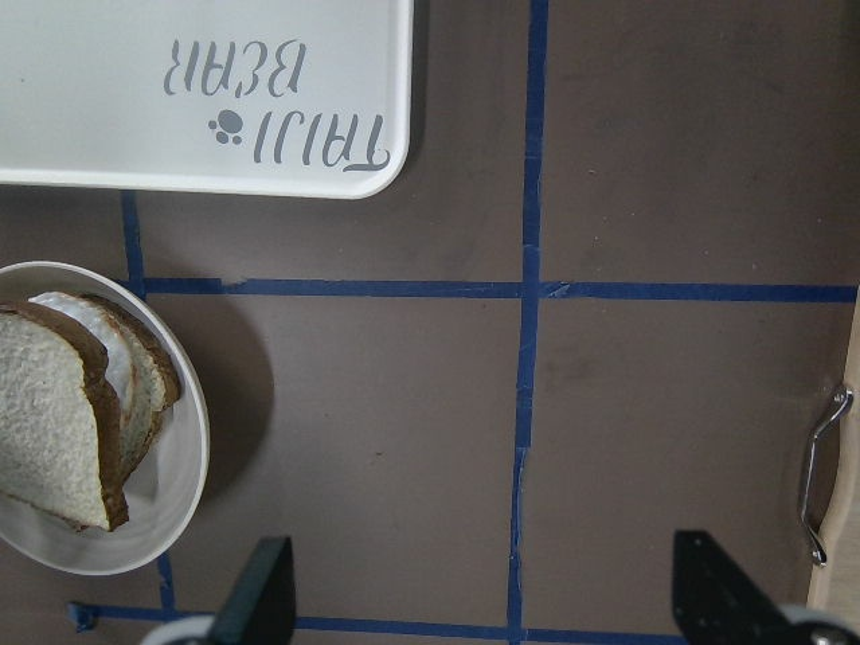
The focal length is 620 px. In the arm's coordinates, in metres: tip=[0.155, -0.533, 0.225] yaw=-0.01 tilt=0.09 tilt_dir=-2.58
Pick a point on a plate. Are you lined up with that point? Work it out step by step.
Plate: pixel (165, 487)
Spot straight below the gripper: (480, 356)
Offset right in the picture ≈ -0.211 m
Offset up in the picture ≈ -0.089 m
Picture right, in the arm's axes = (cos(yaw), sin(yaw)) = (cos(-0.01), sin(-0.01)) = (1.000, -0.010)
Picture up, in the arm's axes = (-sin(yaw), cos(yaw)) = (0.010, 1.000)
Move = offset right × picture right + offset up × picture up = -0.211 × (1.000, -0.010) + (-0.089) × (0.010, 1.000) = (-0.212, -0.087) m
Target = tip + move = (0.155, -0.533) + (-0.212, -0.087) = (-0.057, -0.620) m
Distance to move = √((-0.212)² + (-0.087)²) = 0.229 m
Lined up (within 0.02 m)? 0.229 ≥ 0.02, so no
